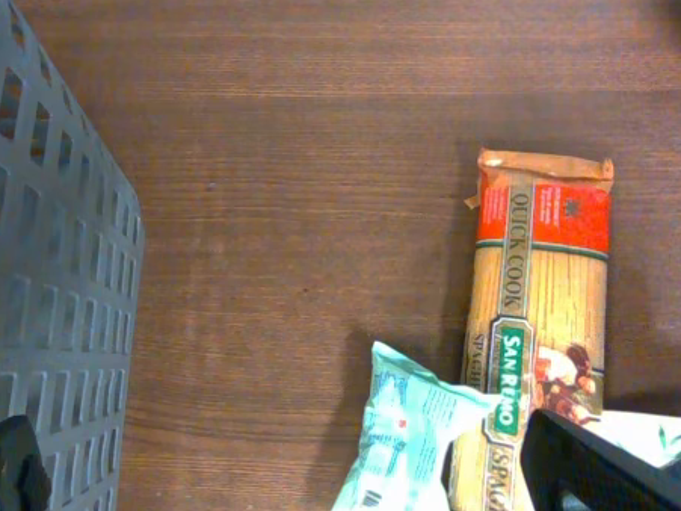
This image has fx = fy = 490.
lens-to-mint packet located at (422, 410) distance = 30.9 cm
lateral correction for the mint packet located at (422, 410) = right
